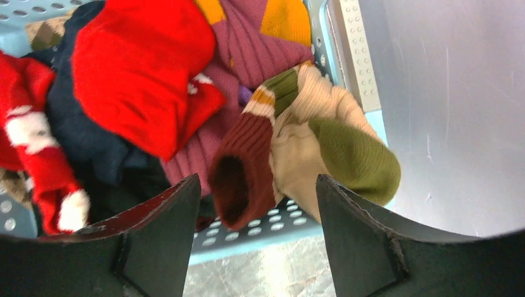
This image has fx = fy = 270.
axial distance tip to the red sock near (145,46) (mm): 64
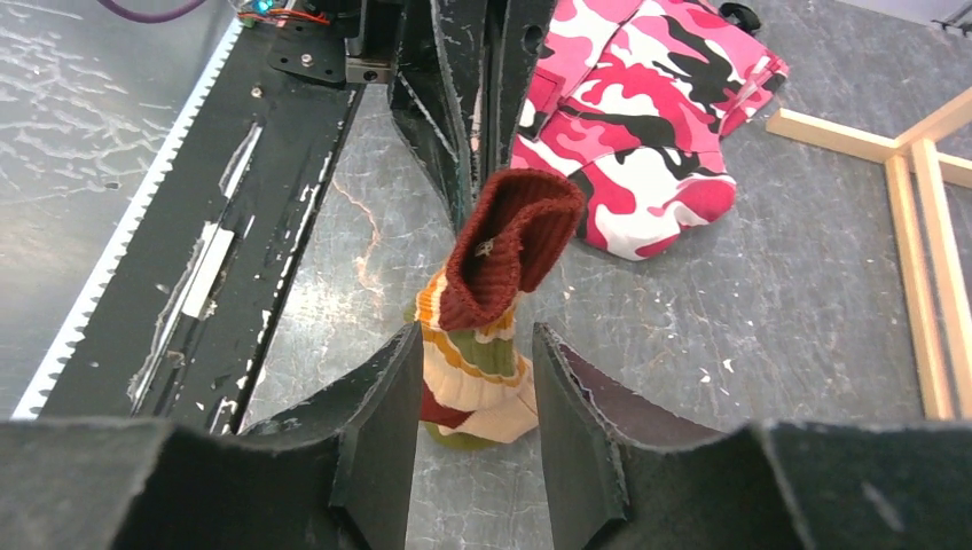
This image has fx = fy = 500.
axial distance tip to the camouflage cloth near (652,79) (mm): 342
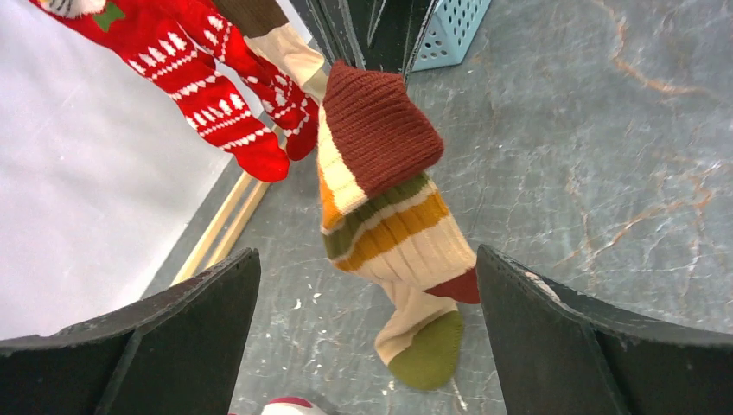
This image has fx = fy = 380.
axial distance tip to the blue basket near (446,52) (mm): 350
